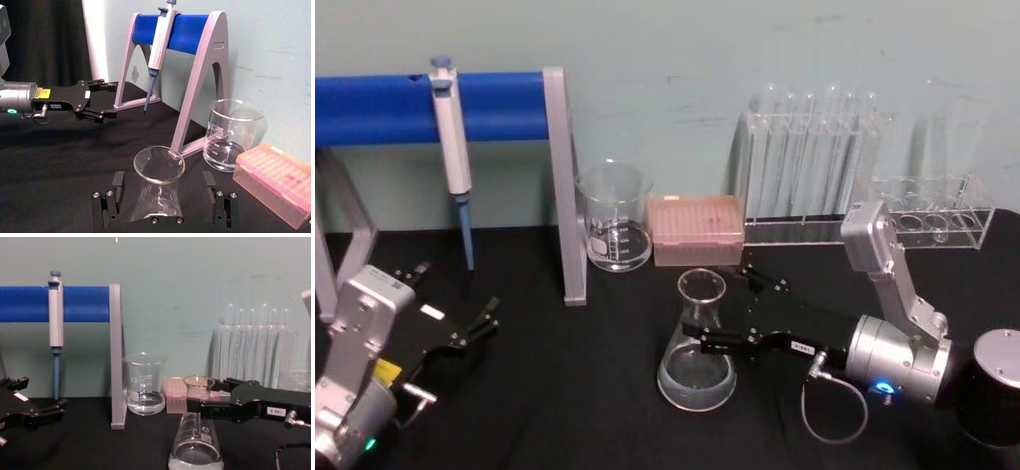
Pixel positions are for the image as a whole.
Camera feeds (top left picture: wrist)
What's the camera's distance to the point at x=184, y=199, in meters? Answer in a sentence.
The range from the camera to the point at x=184, y=199 is 0.31 m.
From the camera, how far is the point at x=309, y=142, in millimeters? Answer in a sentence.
Seen from the camera, the point at x=309, y=142 lies at a depth of 314 mm.
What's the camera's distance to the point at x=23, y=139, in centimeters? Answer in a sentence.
In camera coordinates, the point at x=23, y=139 has a depth of 45 cm.
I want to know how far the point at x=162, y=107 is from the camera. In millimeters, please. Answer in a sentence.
The point at x=162, y=107 sits 625 mm from the camera.
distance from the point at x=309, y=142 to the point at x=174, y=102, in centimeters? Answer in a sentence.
Between the point at x=309, y=142 and the point at x=174, y=102, the distance is 37 cm.
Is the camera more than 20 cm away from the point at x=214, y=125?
Yes.
